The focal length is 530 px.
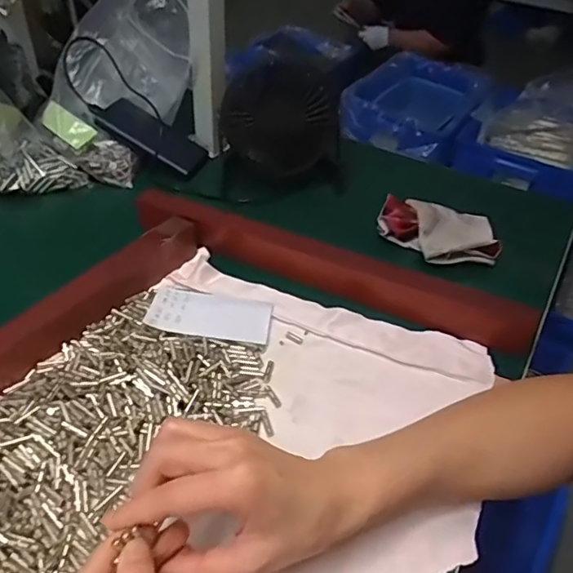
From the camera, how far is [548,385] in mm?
370

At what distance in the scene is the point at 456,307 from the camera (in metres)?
0.44

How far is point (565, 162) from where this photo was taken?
116.4cm

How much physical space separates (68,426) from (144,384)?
0.195ft

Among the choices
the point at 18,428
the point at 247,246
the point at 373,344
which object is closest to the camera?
the point at 18,428

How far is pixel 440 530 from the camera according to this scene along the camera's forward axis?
1.094ft

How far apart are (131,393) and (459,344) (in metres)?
0.27

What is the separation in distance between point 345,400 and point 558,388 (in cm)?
15.1

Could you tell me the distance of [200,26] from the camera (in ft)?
1.97

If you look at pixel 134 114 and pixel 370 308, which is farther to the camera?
pixel 134 114

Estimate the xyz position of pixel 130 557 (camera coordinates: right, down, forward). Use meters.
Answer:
(-0.077, 0.133, 0.258)

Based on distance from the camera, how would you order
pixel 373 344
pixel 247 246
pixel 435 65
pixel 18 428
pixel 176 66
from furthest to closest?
pixel 435 65 > pixel 176 66 > pixel 247 246 > pixel 373 344 > pixel 18 428

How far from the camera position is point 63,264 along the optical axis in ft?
2.11

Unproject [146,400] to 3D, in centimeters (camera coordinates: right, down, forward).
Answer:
(-10.4, 8.4, 39.0)

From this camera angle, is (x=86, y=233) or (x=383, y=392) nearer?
(x=383, y=392)

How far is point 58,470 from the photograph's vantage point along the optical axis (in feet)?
1.15

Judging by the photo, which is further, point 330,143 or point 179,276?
point 330,143

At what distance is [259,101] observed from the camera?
23.15 inches

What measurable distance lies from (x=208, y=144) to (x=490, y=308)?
42.0 cm

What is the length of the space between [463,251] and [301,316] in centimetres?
17.3

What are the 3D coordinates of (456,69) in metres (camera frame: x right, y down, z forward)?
(0.450, -0.573, 1.393)

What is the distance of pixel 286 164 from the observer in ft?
2.04

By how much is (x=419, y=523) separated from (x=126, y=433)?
0.21 metres
